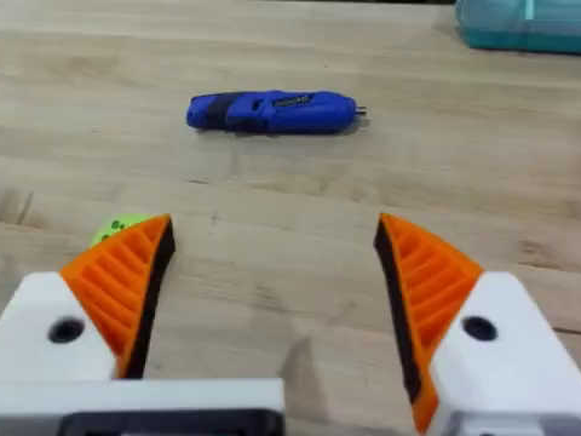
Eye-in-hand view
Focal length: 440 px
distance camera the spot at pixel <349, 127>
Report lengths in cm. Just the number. 55.7
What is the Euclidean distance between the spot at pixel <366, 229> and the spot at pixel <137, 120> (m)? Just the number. 0.340
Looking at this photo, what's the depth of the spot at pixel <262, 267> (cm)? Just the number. 51.6
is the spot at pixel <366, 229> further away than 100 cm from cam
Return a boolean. false
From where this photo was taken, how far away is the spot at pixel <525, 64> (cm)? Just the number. 55.8
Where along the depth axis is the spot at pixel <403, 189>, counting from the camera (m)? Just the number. 0.526
